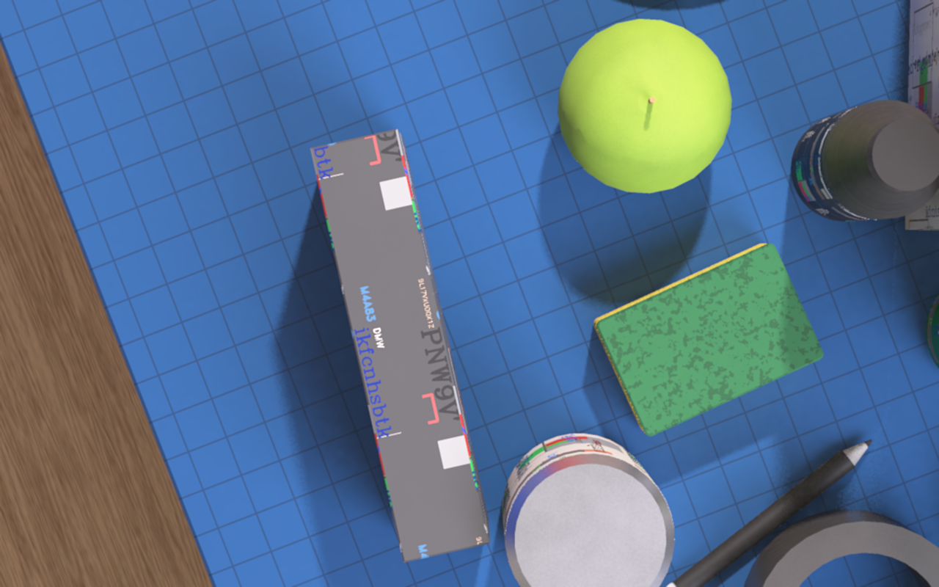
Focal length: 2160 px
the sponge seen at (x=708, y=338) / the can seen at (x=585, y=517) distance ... 125 millimeters
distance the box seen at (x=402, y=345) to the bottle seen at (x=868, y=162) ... 219 millimeters
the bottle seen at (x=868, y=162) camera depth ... 901 millimeters
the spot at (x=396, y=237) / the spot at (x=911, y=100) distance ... 266 millimeters
